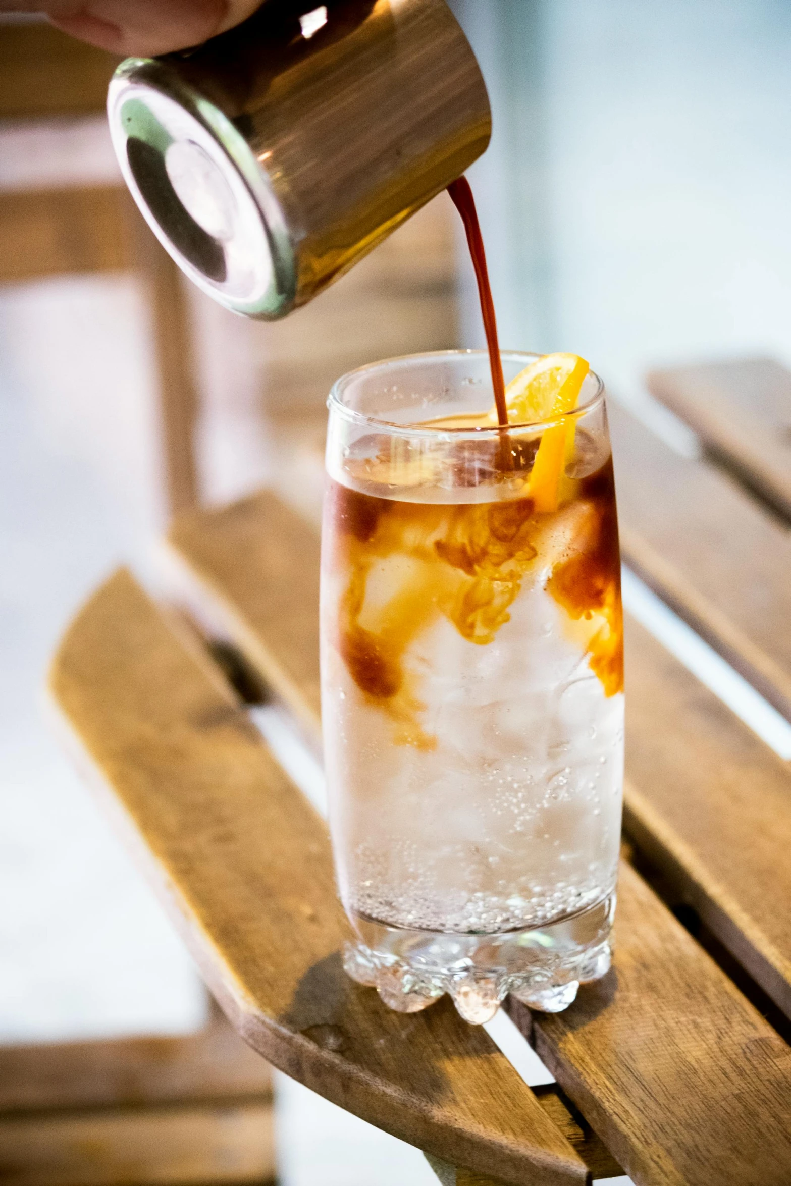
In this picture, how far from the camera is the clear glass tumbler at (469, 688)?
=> About 0.438 meters from the camera.
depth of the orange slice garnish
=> Depth: 0.444 meters.
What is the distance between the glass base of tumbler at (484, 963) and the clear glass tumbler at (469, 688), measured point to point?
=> Around 0.067 meters.
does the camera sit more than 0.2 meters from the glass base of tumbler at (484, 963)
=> yes
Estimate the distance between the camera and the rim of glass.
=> Estimated at 0.427 meters.
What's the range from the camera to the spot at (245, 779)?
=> It's 0.556 meters away.
